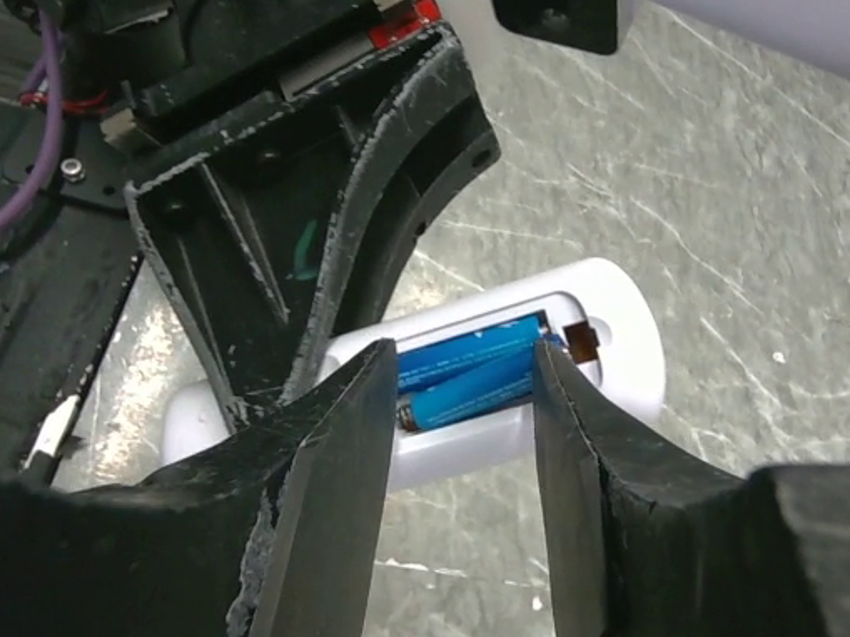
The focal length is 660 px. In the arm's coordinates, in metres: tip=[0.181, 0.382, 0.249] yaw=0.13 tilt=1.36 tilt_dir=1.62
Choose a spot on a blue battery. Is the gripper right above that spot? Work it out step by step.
Blue battery: pixel (500, 382)
Going straight down, the gripper lands at: (439, 383)
Gap right in the picture ~ 0.014 m
Gap up in the picture ~ 0.001 m
Picture right, in the arm's axes = (cos(yaw), sin(yaw)) = (cos(0.13), sin(0.13)) = (0.992, 0.130)
Picture up, in the arm's axes = (-sin(yaw), cos(yaw)) = (-0.130, 0.992)
Move = gap right * picture right + gap up * picture up = 0.014 * (0.992, 0.130) + 0.001 * (-0.130, 0.992) = (0.014, 0.003) m
New position = tip + move = (0.181, 0.382) + (0.014, 0.003) = (0.195, 0.385) m
Distance to move = sqrt(0.014**2 + 0.003**2) = 0.014 m
Lined up (within 0.02 m)? 0.014 < 0.02, so yes
